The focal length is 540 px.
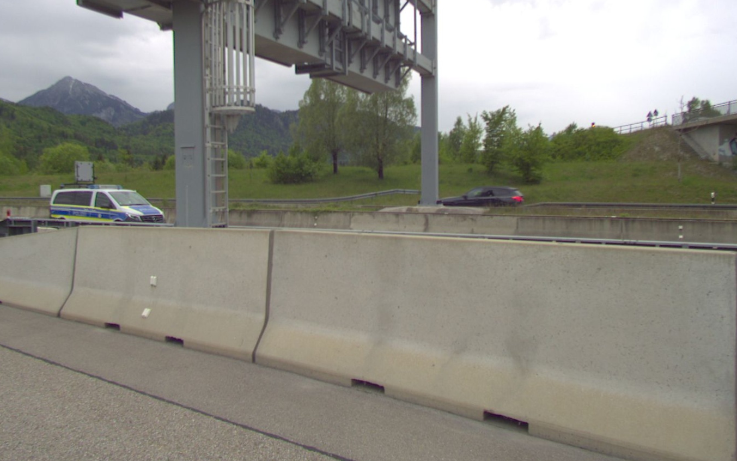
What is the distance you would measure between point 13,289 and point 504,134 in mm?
49162

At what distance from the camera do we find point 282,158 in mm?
54693

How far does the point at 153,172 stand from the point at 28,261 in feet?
242

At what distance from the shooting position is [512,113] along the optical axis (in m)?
63.1

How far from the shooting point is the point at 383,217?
23.2 m

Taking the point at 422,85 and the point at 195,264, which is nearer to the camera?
the point at 195,264

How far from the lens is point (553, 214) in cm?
2155

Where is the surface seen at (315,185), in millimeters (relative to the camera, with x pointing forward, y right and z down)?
(53989, -5316, -4397)

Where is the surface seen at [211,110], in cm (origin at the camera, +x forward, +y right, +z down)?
(888, -265, -197)

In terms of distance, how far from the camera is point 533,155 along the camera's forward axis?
162 feet

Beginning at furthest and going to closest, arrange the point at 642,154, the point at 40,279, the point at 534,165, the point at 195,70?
1. the point at 642,154
2. the point at 534,165
3. the point at 195,70
4. the point at 40,279

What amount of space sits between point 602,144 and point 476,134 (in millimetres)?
13154

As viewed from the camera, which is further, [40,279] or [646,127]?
[646,127]

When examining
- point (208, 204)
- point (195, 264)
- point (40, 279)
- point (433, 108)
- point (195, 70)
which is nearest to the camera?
point (195, 264)

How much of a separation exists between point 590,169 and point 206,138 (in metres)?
51.2

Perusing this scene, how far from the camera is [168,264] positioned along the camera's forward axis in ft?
18.9

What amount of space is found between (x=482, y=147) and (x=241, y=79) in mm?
47124

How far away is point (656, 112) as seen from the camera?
63.0m

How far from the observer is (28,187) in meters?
66.0

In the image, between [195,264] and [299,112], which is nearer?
[195,264]

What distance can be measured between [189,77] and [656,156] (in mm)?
57231

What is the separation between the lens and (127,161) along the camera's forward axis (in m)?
63.8

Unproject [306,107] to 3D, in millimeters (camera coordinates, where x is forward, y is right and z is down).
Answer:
(57941, -6758, -12950)
